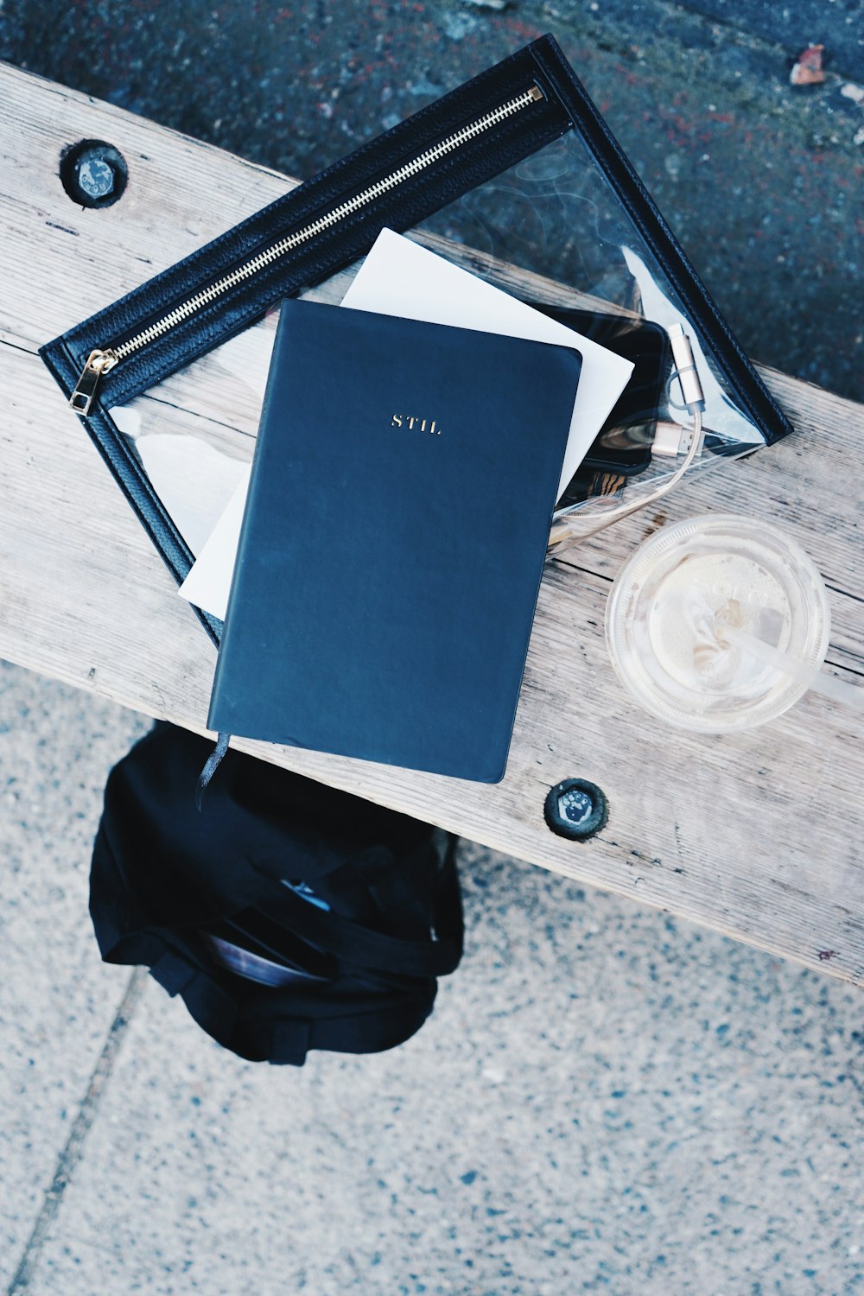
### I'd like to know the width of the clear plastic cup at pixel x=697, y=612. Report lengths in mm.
Close to 107 mm.

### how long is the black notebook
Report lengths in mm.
I make the black notebook about 203 mm.

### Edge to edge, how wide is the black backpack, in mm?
I'd put it at 238 mm.

